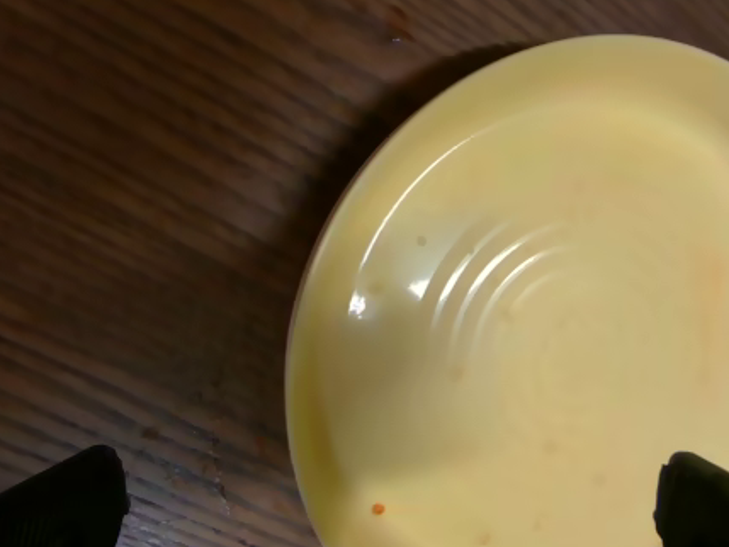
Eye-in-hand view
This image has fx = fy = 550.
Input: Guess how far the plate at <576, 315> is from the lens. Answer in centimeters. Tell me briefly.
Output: The distance from the camera to the plate at <576, 315> is 17.1 centimeters.
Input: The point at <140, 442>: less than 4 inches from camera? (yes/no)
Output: no
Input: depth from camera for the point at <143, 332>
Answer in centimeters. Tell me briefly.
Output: The point at <143, 332> sits 15.6 centimeters from the camera.
